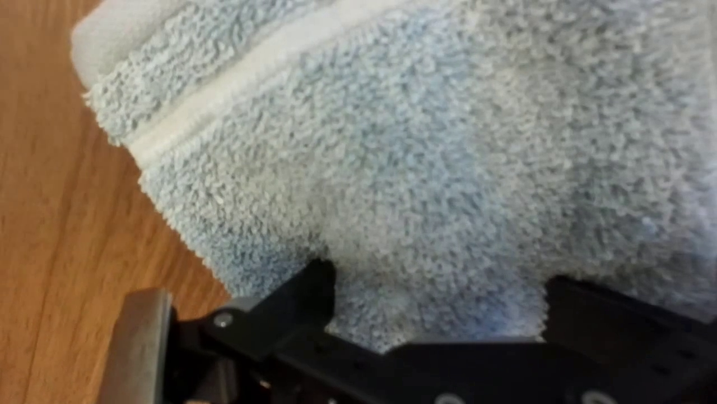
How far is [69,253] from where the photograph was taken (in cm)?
17.5

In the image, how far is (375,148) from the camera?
0.121 metres

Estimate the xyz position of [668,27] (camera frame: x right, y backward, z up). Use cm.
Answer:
(7.5, -10.0, 4.3)

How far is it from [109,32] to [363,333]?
12.7cm

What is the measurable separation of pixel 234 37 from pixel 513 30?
0.254 ft

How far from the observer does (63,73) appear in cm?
14.0

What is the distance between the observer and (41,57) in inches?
5.49

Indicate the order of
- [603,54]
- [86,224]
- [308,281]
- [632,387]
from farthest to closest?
[86,224] > [308,281] > [603,54] > [632,387]

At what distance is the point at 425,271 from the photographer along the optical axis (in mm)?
133

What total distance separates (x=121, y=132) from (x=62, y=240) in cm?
7.1

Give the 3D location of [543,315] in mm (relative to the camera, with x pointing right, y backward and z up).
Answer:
(61, -136, -37)

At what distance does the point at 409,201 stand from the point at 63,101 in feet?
0.415

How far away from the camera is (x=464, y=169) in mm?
119

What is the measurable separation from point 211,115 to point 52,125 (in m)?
0.071

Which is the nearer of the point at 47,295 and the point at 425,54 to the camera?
the point at 425,54

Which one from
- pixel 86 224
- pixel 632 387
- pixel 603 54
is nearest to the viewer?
pixel 632 387

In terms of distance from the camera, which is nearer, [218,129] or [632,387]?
[632,387]

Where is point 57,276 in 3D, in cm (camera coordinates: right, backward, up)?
(-13.4, -18.2, -3.2)

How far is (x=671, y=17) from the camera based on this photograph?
0.099 meters

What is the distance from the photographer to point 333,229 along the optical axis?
0.444ft

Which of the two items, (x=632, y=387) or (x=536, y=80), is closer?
(x=632, y=387)

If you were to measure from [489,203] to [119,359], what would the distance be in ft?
0.330

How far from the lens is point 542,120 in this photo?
0.112m
